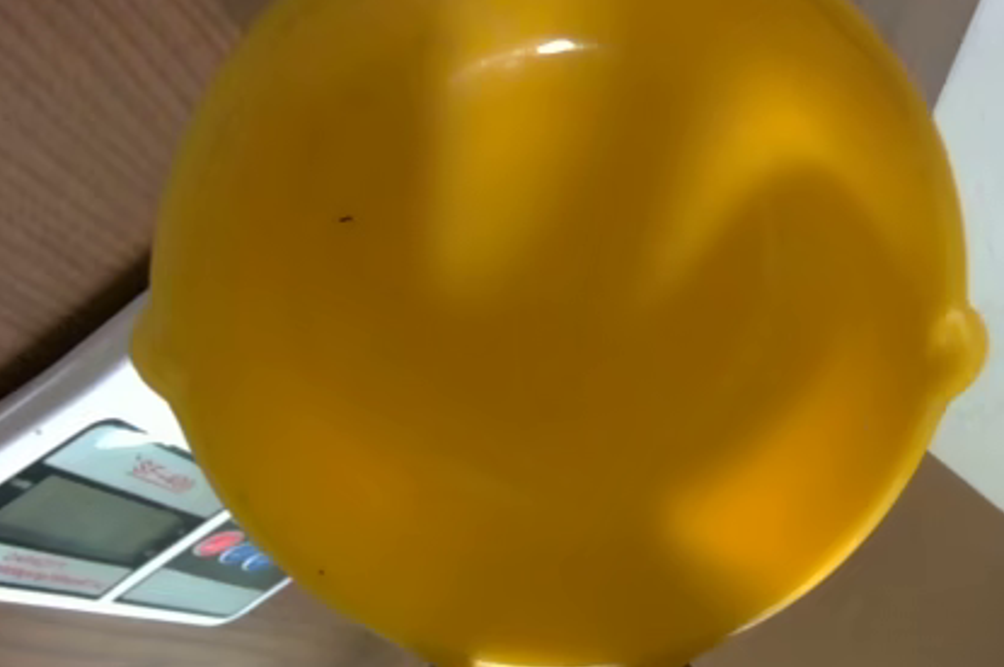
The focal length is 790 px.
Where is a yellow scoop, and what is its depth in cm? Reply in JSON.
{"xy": [562, 337], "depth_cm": 8.8}
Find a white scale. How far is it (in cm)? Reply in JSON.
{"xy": [56, 511], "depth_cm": 18.4}
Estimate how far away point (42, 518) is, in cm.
18.3
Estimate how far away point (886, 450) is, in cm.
8.7
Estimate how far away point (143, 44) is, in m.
0.14
